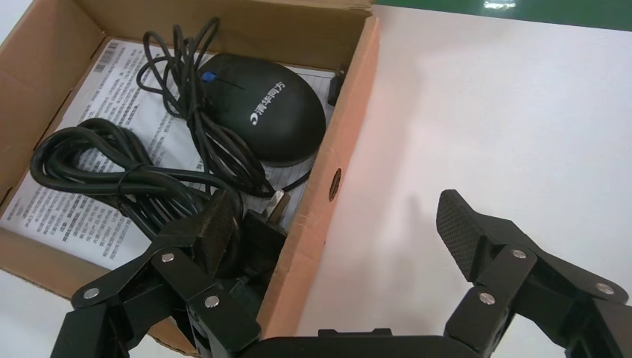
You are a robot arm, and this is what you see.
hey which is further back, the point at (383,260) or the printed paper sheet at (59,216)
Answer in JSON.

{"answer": "printed paper sheet at (59,216)"}

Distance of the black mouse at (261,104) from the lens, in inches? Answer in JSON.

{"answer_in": 7.2}

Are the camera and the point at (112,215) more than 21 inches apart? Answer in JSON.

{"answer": false}

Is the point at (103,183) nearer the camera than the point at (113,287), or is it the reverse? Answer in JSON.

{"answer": "point at (113,287)"}

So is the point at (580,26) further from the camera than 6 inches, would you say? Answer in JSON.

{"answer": true}

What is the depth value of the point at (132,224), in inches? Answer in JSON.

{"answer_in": 8.4}

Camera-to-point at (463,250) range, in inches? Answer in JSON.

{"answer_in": 4.8}

